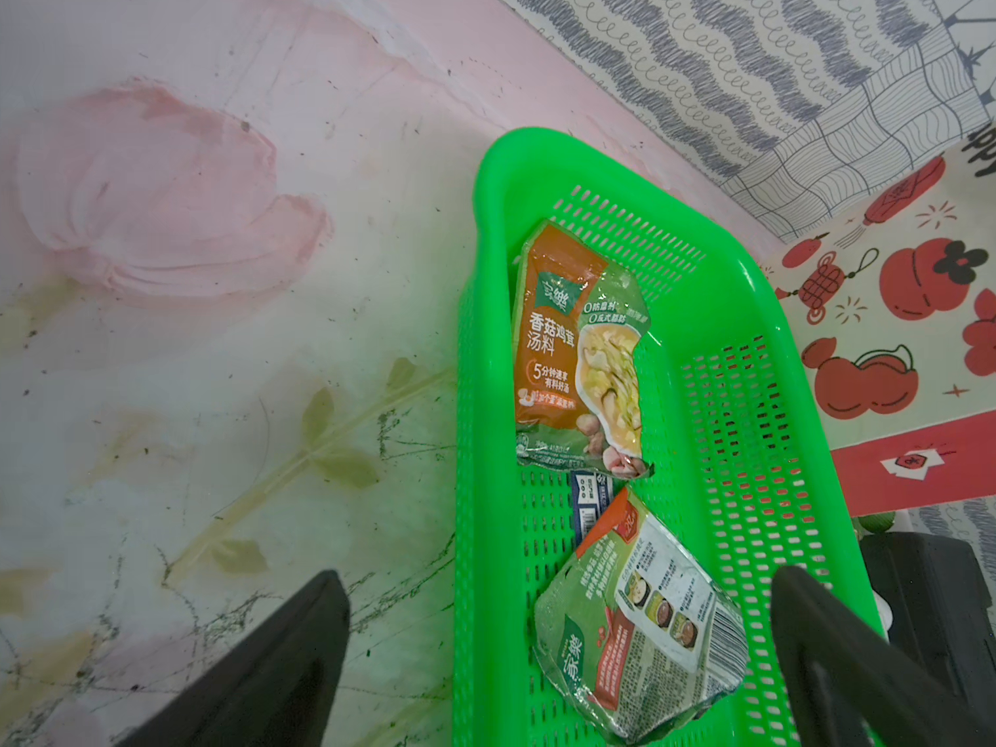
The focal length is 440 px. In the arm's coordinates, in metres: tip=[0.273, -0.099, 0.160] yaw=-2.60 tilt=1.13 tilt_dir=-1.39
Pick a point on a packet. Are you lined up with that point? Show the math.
Packet: pixel (640, 650)
Spot straight below the gripper: (367, 612)
Error right in the picture ≈ 0.153 m
Error up in the picture ≈ -0.016 m
Picture right, in the arm's axes = (cos(yaw), sin(yaw)) = (cos(-2.60), sin(-2.60)) = (-0.857, -0.516)
Picture up, in the arm's axes = (-sin(yaw), cos(yaw)) = (0.516, -0.857)
Move = error right · picture right + error up · picture up = 0.153 · (-0.857, -0.516) + (-0.016) · (0.516, -0.857) = (-0.139, -0.065) m
Goal = tip + move = (0.273, -0.099) + (-0.139, -0.065) = (0.134, -0.164) m
Length of the move = √((-0.139)² + (-0.065)²) = 0.153 m
Lined up (within 0.02 m)? 0.153 ≥ 0.02, so no
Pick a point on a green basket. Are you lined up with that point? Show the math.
Green basket: pixel (740, 491)
Spot straight below the gripper: (367, 612)
Error right in the picture ≈ 0.237 m
Error up in the picture ≈ 0.073 m
Picture right, in the arm's axes = (cos(yaw), sin(yaw)) = (cos(-2.60), sin(-2.60)) = (-0.857, -0.516)
Picture up, in the arm's axes = (-sin(yaw), cos(yaw)) = (0.516, -0.857)
Move = error right · picture right + error up · picture up = 0.237 · (-0.857, -0.516) + 0.073 · (0.516, -0.857) = (-0.165, -0.185) m
Goal = tip + move = (0.273, -0.099) + (-0.165, -0.185) = (0.108, -0.284) m
Length of the move = √((-0.165)² + (-0.185)²) = 0.248 m
Lined up (within 0.02 m)? 0.248 ≥ 0.02, so no
